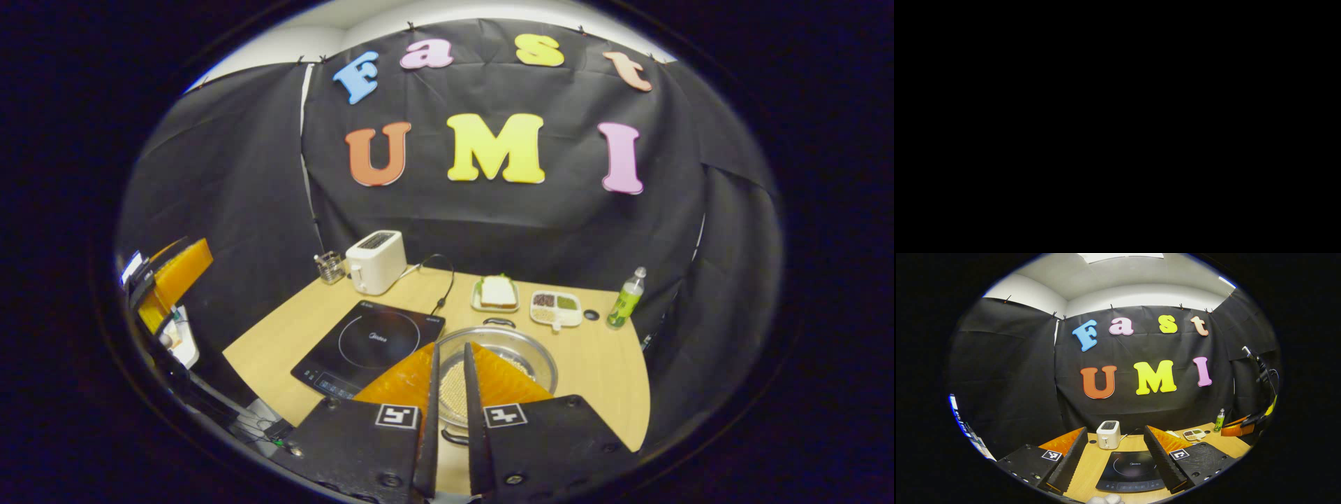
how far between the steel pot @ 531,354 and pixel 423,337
25.4 centimetres

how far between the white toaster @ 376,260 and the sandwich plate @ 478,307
35.4 centimetres

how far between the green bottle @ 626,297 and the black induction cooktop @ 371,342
65.7 centimetres

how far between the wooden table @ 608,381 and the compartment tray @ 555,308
31.5 centimetres

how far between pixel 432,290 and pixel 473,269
25.2 centimetres

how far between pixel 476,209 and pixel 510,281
33.2 centimetres

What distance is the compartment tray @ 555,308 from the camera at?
61.9 centimetres

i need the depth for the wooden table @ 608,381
34.7 centimetres

